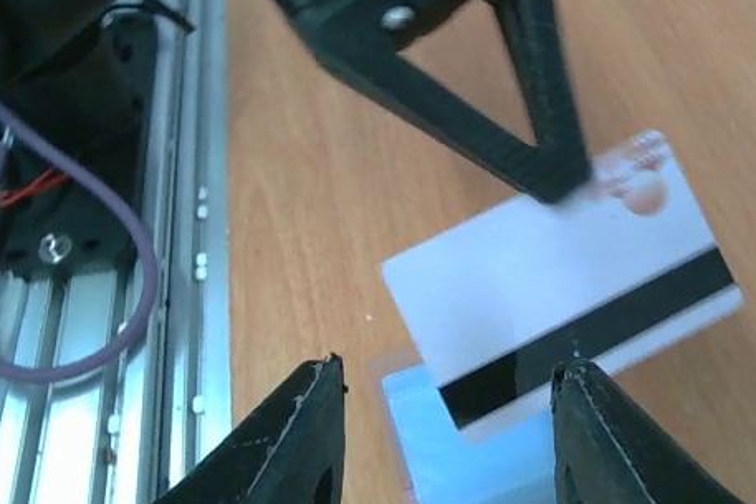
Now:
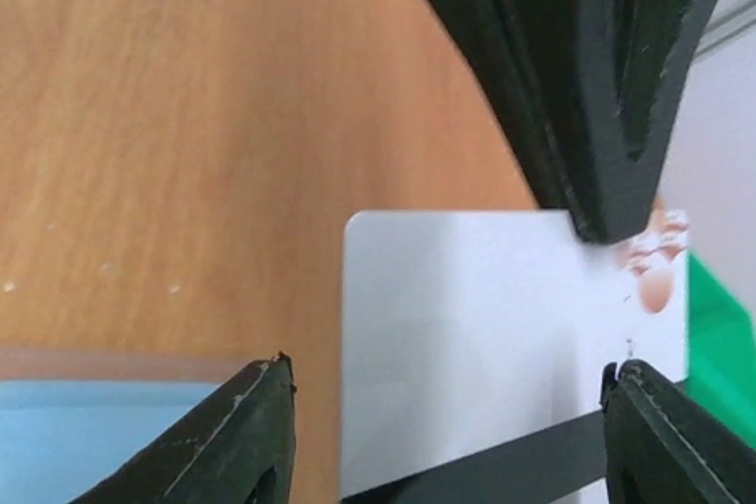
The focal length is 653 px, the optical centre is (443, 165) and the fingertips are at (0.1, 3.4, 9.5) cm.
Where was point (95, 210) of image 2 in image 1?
[399, 243]
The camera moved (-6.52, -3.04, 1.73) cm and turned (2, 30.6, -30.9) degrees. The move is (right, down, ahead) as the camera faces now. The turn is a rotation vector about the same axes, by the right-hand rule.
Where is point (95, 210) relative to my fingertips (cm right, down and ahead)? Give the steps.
Match in image 1: (399, 243)
Lens distortion: small
Corrected for the turn = (399, 243) rotated by (-2, -30.6, 30.9) degrees = (-39, 136)
Parallax in x = -39 - 95 = -134 px
Pixels from centre = -39 - 443 = -482 px
Depth = (focal length * move right - pixels from centre * move ahead) / parallax = (653 * (-6.52) - (-482) * 1.73) / (-134) = (-4257.56 - (-833.86)) / (-134) = -3423.7 / (-134) = 25.5 cm
Right of the camera ≈ -13.7 cm
Down from the camera ≈ 1.8 cm
From the fingertips = (right, down, depth) - fingertips = (-13.7, 1.8, 25.5) - (0.1, 3.4, 9.5) = (-13.8, -1.6, 16.0) cm
Between the fingers? no
